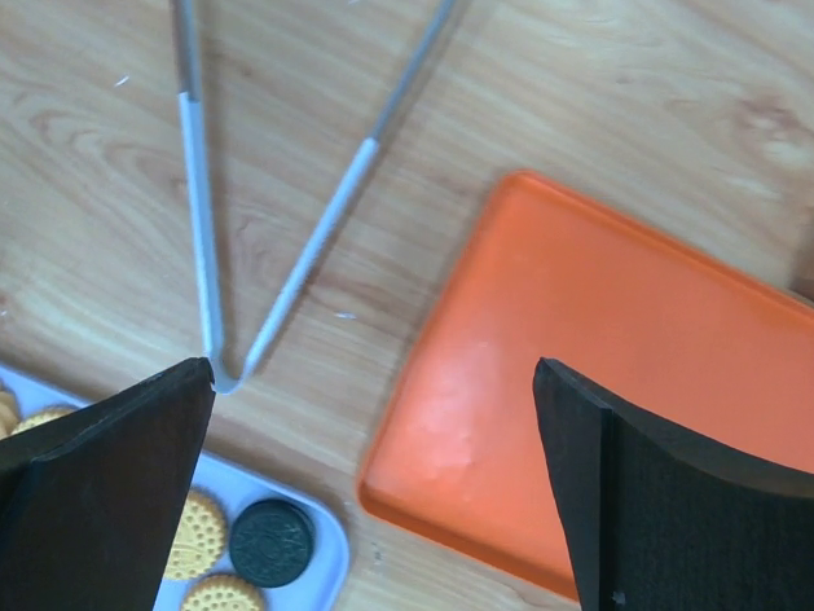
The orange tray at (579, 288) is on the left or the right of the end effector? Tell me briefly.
Right, no doubt.
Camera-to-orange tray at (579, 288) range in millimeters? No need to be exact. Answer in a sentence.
It's roughly 307 mm from the lens.
